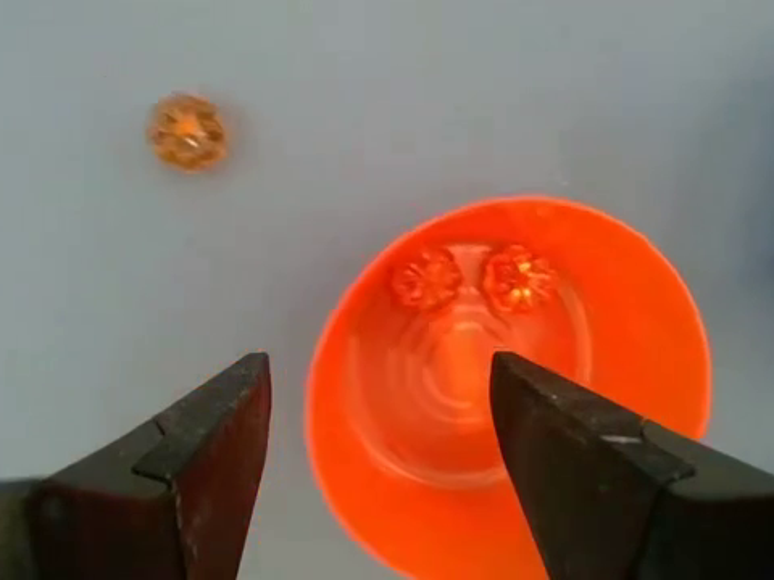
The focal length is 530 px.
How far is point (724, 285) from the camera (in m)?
0.192
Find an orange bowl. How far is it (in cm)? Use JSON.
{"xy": [602, 321], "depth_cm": 17.9}
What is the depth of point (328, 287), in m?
0.183
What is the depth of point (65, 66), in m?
0.166
